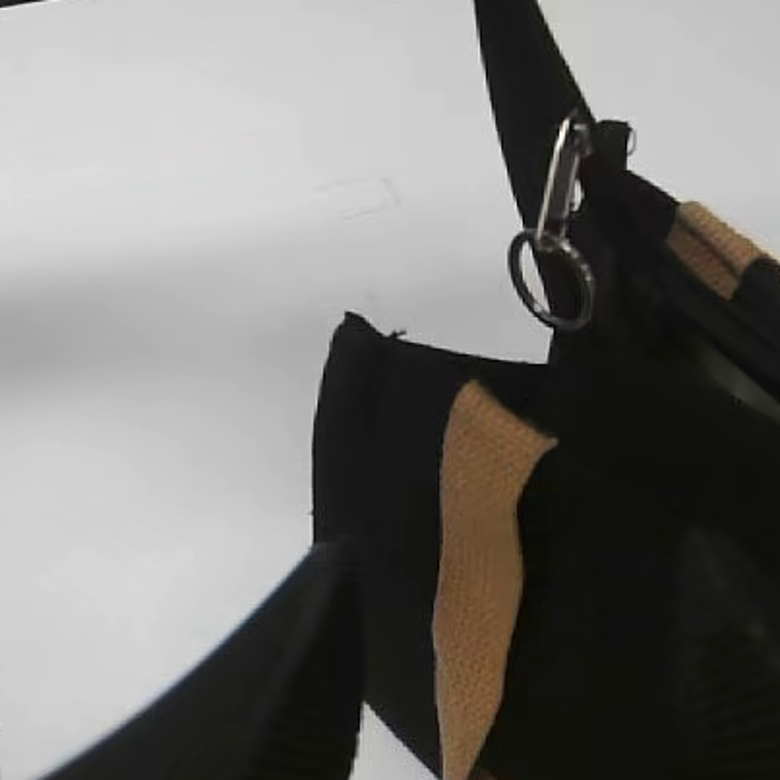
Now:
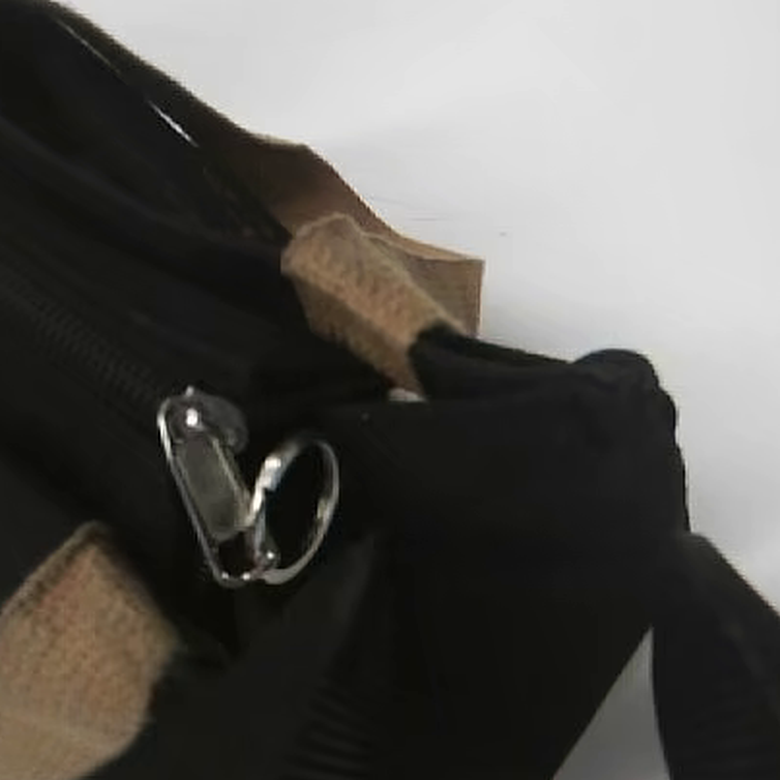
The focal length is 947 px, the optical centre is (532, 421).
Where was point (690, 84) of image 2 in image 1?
out of view
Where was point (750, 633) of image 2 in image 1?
on the gripper
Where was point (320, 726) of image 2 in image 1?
on the gripper
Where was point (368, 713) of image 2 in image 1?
on the gripper
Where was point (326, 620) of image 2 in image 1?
on the gripper
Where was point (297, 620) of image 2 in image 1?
on the gripper
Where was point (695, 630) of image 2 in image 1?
on the gripper
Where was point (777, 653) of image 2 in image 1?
on the gripper
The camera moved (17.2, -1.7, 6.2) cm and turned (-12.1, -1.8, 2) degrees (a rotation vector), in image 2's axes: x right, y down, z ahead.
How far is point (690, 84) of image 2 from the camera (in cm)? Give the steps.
In image 1: out of view, so can't triangulate
Estimated depth ≈ 38.9 cm
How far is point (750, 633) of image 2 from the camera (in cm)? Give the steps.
In image 1: it moves with the camera, so can't triangulate
Estimated depth ≈ 9.4 cm
